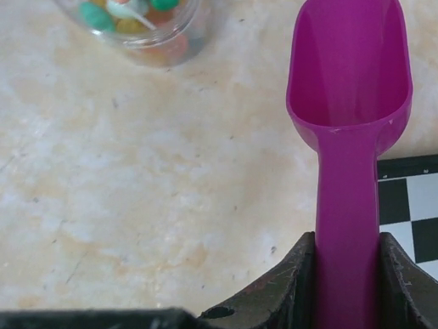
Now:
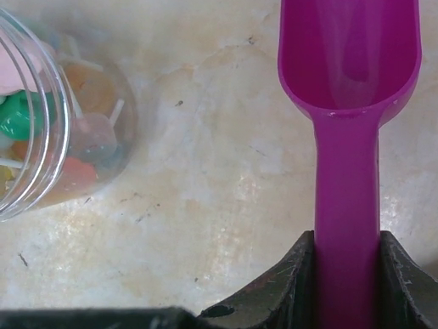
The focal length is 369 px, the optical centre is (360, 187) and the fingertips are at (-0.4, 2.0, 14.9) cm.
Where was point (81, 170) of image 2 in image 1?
[182, 40]
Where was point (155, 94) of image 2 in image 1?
[227, 12]
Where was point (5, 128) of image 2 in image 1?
[150, 0]
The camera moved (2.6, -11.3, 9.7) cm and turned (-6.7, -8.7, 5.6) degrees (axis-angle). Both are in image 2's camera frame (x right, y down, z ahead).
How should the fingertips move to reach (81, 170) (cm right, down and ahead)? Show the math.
In image 1: (182, 40)
Lens distortion: small
Corrected for the turn = (182, 40) rotated by (6.7, 8.7, -5.6) degrees = (225, 14)
Parallax in y = 14 - 170 = -156 px
Pixels from centre = 14 - 187 = -173 px
Depth = (focal length * move down - pixels from centre * move ahead) / parallax = (369 * (-11.3) - (-173) * 9.7) / (-156) = (-4169.7 - (-1678.1)) / (-156) = -2491.6 / (-156) = 16.0 cm
Right of the camera ~ -12.3 cm
Down from the camera ~ -0.8 cm
Offset = (right, down, depth) - fingertips = (-12.3, -0.8, 16.0) - (-0.4, 2.0, 14.9) = (-11.9, -2.8, 1.1) cm
Between the fingers? no
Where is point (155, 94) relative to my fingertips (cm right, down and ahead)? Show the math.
In image 1: (227, 12)
Lens distortion: small
Corrected for the turn = (227, 12) rotated by (6.7, 8.7, -5.6) degrees = (263, -23)
Parallax in y = -23 - 94 = -117 px
Pixels from centre = -23 - 187 = -210 px
Depth = (focal length * move down - pixels from centre * move ahead) / parallax = (369 * (-11.3) - (-210) * 9.7) / (-117) = (-4169.7 - (-2037)) / (-117) = -2132.7 / (-117) = 18.2 cm
Right of the camera = (x - centre x) * depth / focal length = (155 - 360) * 18.2 / 369 = -10.1 cm
Down from the camera = (y - centre y) * depth / focal length = (94 - 187) * 18.2 / 369 = -4.6 cm
Offset = (right, down, depth) - fingertips = (-10.1, -4.6, 18.2) - (-0.4, 2.0, 14.9) = (-9.7, -6.6, 3.3) cm
Between the fingers? no
